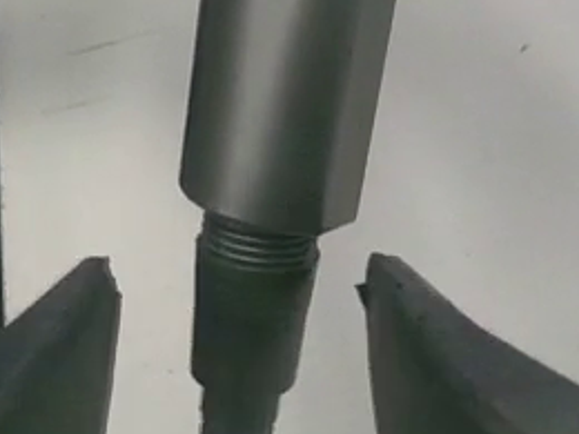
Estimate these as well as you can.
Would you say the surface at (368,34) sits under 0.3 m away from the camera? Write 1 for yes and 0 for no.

1

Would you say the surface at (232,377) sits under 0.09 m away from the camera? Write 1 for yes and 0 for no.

0

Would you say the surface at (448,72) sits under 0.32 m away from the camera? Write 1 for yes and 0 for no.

0

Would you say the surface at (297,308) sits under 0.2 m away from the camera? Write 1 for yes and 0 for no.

1

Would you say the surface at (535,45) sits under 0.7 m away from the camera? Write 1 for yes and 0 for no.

1

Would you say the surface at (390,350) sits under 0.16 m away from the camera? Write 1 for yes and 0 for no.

1

